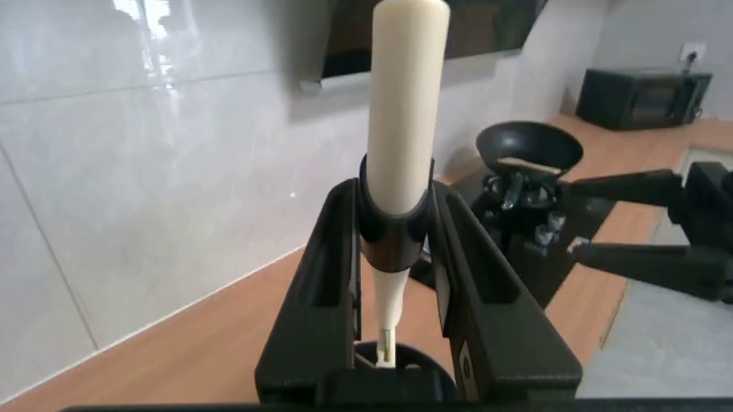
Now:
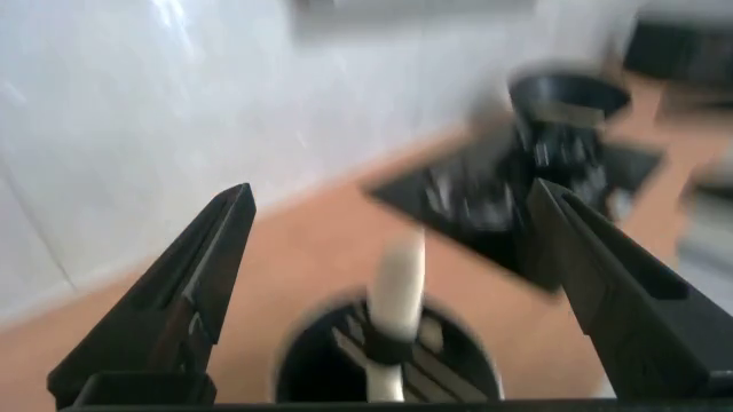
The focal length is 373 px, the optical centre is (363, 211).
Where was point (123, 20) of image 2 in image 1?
[149, 116]
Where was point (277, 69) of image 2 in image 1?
[275, 141]
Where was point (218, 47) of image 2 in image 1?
[225, 128]
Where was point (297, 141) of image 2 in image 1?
[293, 199]
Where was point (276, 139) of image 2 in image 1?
[275, 199]
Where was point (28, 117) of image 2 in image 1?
[68, 202]
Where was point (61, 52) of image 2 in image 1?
[99, 146]
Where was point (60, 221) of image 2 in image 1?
[88, 288]
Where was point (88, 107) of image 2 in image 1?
[117, 188]
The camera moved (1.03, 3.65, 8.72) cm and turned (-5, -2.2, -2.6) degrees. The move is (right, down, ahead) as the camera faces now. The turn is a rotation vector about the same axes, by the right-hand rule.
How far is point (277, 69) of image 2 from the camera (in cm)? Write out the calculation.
Same point in image 1: (275, 141)
Lens distortion: small
Without the rotation = (275, 141) rotated by (5, 2.2, 2.6) degrees = (292, 104)
Disparity in y = 104 − 69 = 35 px
Pixels from centre = 104 − 211 = -107 px
Depth = (focal length × move down − pixels from centre × move ahead) ÷ disparity = (373 × 3.65 − (-107) × 8.72) ÷ 35 = (1361.45 − (-933.04)) ÷ 35 = 2294.49 ÷ 35 = 65.6 cm
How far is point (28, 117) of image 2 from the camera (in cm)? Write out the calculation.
Same point in image 1: (68, 202)
Lens distortion: small
Without the rotation = (68, 202) rotated by (5, 2.2, 2.6) degrees = (90, 157)
Disparity in x = 90 − 28 = 62 px
Pixels from centre = 90 − 363 = -273 px
Depth = (focal length × move right − pixels from centre × move ahead) ÷ disparity = (373 × 1.03 − (-273) × 8.72) ÷ 62 = (384.19 − (-2380.56)) ÷ 62 = 2764.75 ÷ 62 = 44.6 cm
